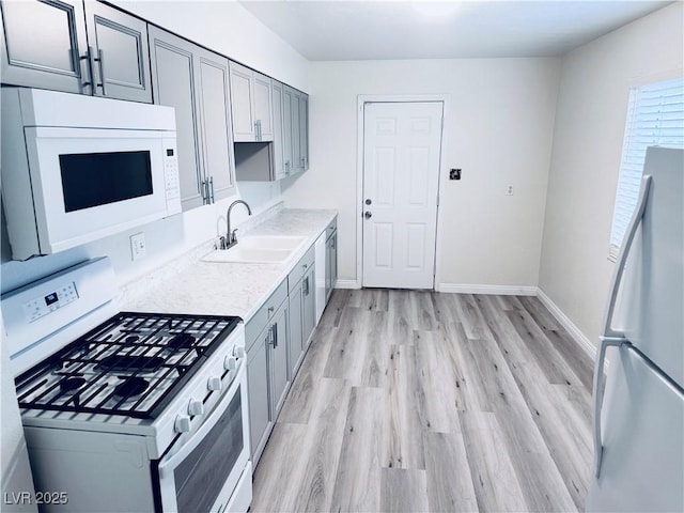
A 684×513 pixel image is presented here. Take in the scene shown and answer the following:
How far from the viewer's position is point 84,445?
126 cm

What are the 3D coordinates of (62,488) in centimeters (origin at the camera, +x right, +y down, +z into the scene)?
(-81, 68, 131)

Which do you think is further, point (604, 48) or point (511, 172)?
point (511, 172)

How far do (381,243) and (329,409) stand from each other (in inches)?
103

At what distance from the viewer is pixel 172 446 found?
1329mm

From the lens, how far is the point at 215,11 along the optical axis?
7.71 ft

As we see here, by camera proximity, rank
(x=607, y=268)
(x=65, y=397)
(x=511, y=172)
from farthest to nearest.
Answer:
1. (x=511, y=172)
2. (x=607, y=268)
3. (x=65, y=397)

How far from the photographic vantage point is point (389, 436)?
2658 mm

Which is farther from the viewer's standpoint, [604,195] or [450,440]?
[604,195]

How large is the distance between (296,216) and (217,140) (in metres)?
2.26

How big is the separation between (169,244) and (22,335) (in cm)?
116

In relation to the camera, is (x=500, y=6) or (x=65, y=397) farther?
(x=500, y=6)

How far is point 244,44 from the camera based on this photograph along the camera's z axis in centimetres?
279

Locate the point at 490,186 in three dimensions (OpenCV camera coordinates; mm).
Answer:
(1603, -758, 4879)

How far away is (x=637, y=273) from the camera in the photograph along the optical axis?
4.81 ft

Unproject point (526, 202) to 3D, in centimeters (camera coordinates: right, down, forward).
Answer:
(199, -58, 486)

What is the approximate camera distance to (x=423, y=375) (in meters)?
3.35

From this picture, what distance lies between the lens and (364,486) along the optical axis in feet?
7.46

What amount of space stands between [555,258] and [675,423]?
3.54 metres

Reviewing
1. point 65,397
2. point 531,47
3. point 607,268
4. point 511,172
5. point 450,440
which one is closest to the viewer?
point 65,397

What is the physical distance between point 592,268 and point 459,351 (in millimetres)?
1283

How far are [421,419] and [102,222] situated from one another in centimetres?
220

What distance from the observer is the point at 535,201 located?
4.85 m
